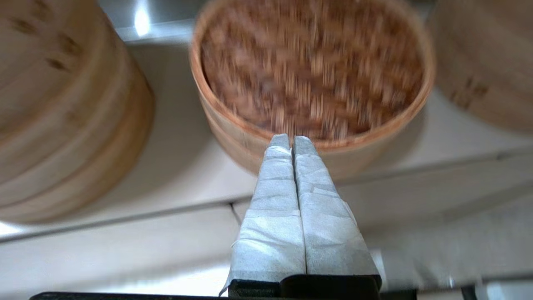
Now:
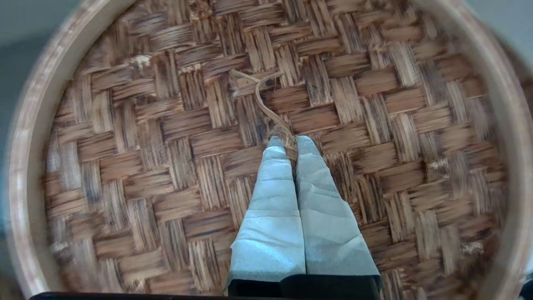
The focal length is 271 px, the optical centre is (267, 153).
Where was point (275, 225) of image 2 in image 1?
moved
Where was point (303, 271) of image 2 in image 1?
on the gripper
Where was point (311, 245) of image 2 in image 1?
moved
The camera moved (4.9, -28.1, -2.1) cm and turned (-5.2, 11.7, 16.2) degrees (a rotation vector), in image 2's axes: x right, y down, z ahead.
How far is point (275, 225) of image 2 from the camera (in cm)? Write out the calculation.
In image 1: it moved, so can't triangulate
Estimated depth ~ 8.5 cm
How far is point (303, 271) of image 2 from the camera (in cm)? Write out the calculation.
In image 1: it moves with the camera, so can't triangulate
Estimated depth ~ 7.4 cm
